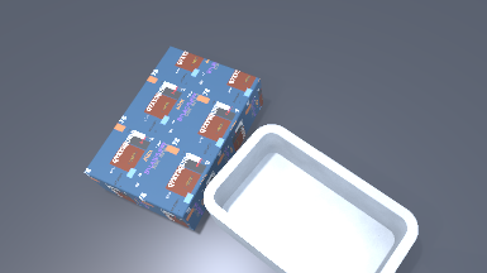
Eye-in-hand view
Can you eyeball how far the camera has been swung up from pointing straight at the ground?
approximately 28 deg
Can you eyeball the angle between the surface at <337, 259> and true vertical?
approximately 90 deg
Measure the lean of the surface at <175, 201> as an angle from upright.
approximately 90 deg
